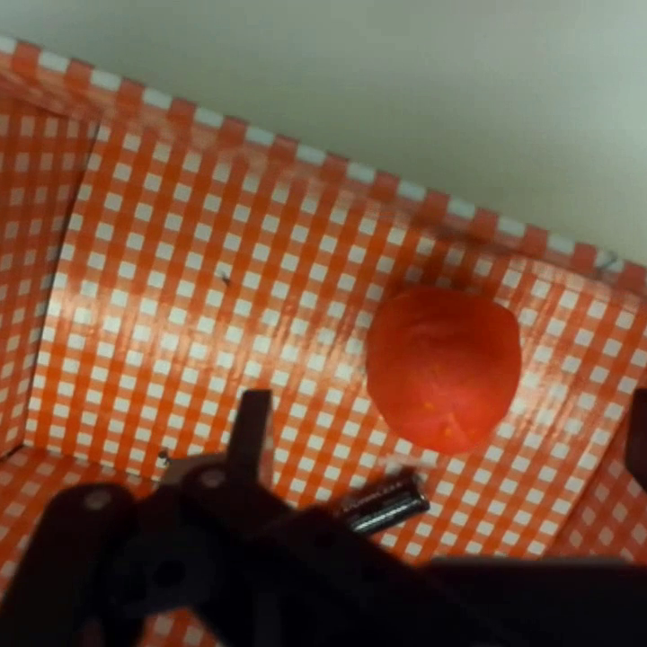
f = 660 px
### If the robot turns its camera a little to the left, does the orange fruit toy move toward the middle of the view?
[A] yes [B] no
B

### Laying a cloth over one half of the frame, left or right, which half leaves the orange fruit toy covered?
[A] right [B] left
A

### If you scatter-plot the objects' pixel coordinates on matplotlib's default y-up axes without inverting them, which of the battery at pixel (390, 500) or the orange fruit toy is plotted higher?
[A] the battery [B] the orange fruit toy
A

